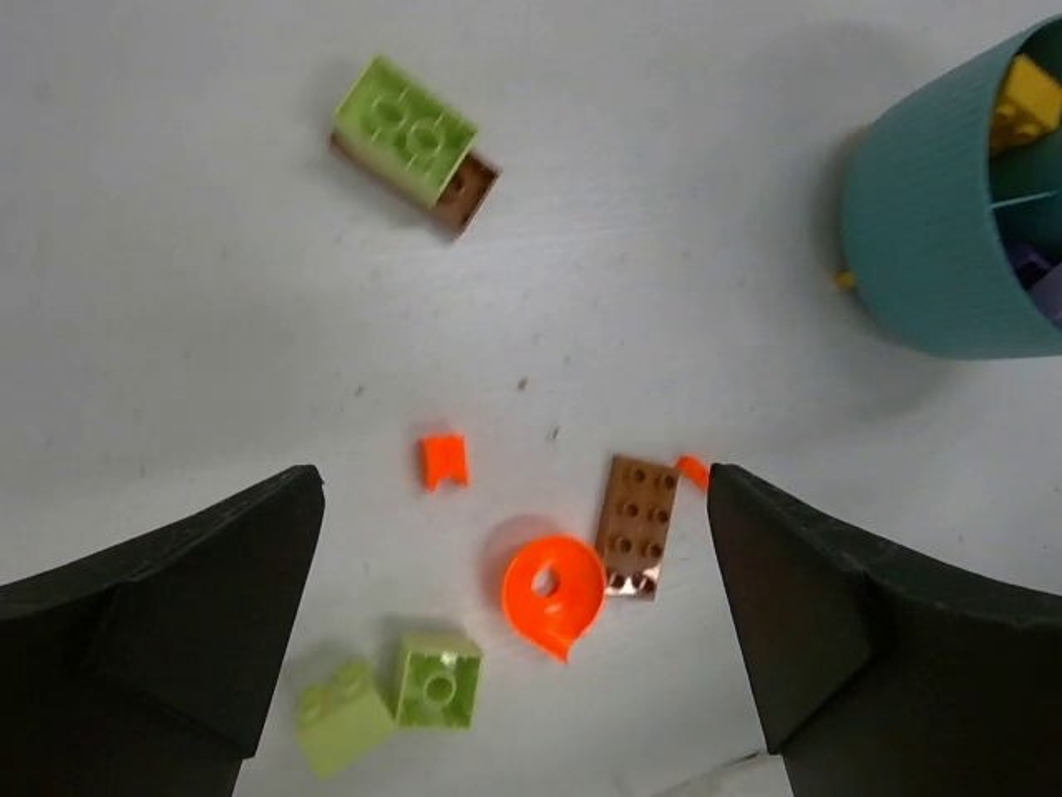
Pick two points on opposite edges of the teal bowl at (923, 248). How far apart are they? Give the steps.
Actual span ≈ 13.1 cm
Edge pixels: (951, 72), (951, 357)
Span in pixels = 357 - 72 = 285 px
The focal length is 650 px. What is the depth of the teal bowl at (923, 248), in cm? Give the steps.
Distance = focal length × actual span / span in pixels = 650 × 13.1 / 285 = 29.9 cm
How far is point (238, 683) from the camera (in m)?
0.110
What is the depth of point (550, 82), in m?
0.300
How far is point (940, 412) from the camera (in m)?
0.379
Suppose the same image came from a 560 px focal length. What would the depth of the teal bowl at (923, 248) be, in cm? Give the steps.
Distance = focal length × actual span / span in pixels = 560 × 13.1 / 285 = 25.7 cm
